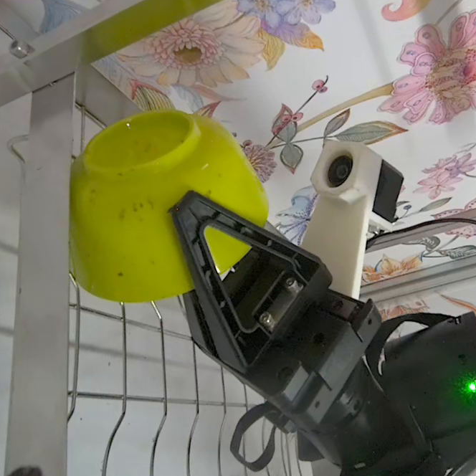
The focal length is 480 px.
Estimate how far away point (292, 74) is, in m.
0.467
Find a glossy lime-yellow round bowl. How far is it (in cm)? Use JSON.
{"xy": [164, 154], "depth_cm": 23.1}
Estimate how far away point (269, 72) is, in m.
0.459
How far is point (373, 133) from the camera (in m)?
0.568
